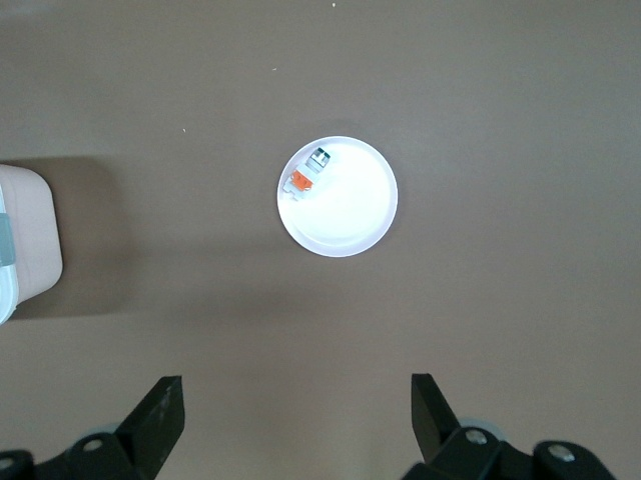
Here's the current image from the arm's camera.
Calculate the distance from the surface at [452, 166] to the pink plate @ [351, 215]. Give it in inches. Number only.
6.9
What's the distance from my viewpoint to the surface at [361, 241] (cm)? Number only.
61.1
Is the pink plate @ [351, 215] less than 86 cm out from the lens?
yep
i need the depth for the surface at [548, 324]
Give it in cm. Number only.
63.5
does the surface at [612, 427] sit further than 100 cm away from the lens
nope
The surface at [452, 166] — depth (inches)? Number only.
23.7
